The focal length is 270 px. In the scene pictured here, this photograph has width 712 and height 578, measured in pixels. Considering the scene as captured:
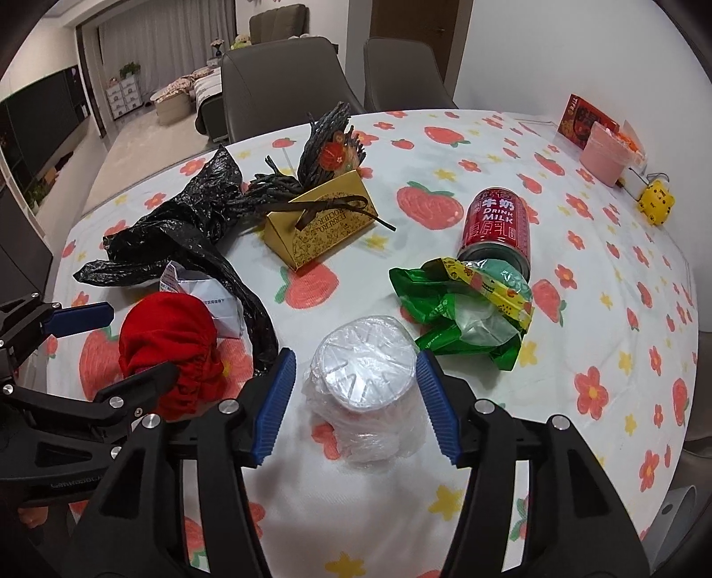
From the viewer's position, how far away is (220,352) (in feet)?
0.600

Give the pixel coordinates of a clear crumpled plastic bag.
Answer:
[370,387]

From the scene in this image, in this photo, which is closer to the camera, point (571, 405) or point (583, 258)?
point (571, 405)

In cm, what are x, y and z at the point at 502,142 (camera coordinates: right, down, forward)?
(29.5, -28.6, 43.6)

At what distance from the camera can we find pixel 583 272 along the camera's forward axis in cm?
25.4

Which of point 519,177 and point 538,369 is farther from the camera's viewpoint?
point 519,177

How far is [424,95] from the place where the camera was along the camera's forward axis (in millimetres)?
895

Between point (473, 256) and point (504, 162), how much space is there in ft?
1.023

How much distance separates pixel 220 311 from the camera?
0.584ft

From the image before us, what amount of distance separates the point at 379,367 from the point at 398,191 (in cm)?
23.3

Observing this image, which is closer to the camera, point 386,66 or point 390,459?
point 390,459

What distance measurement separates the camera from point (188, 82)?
6.666 ft

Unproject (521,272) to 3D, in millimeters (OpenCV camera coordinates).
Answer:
(126, -10, 180)

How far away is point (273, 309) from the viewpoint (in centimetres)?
20.7

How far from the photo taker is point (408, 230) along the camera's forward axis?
10.39 inches

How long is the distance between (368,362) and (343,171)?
209mm

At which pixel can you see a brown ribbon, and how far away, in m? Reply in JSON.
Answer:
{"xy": [306, 216], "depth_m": 0.195}

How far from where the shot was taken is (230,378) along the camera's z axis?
0.173 meters

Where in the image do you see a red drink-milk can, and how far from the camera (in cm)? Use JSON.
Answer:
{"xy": [499, 227], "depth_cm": 18.7}

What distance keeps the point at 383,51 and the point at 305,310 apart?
101.5 cm
